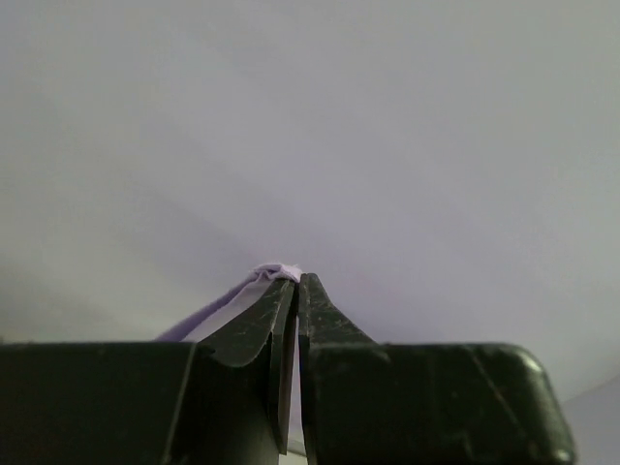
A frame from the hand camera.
Input: distance pixel (411, 234) and pixel (158, 313)
Use m.
Output: ~0.396 metres.
Input: distance pixel (599, 254) and pixel (583, 347)
Use m.
Output: ~0.248 metres.
Input: distance pixel (415, 313) and pixel (251, 434)
Use m.
Output: ~0.598 metres.
Input: Pixel (177, 237) — depth? Use m.
Output: ~0.499 metres.
Input: How far is pixel (599, 254) from me, looking through this camera? Use m.
Output: ~0.586 metres.
Input: Who is nearer to the camera, pixel (251, 434) or pixel (158, 313)?
Output: Pixel (251, 434).
Input: So which is further, pixel (583, 347) or pixel (411, 234)?
Output: Pixel (583, 347).
Input: How far into the scene is pixel (415, 313), counting from the camera? Use m.
Output: ~0.627 metres.
